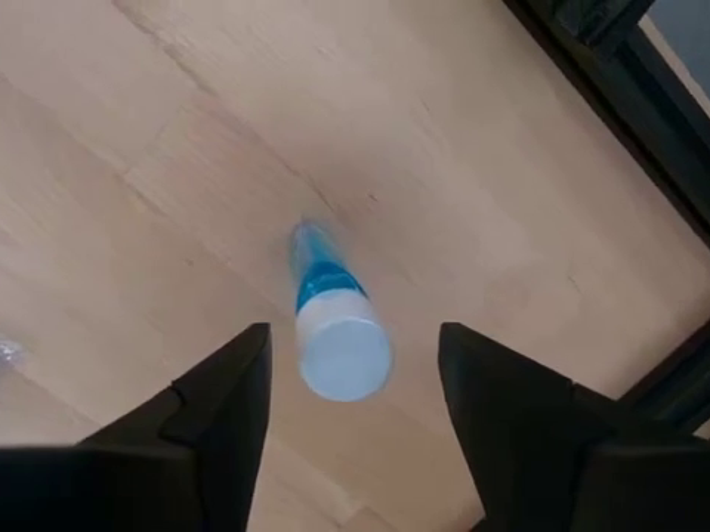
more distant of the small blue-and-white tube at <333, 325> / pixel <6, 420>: Pixel <6, 420>
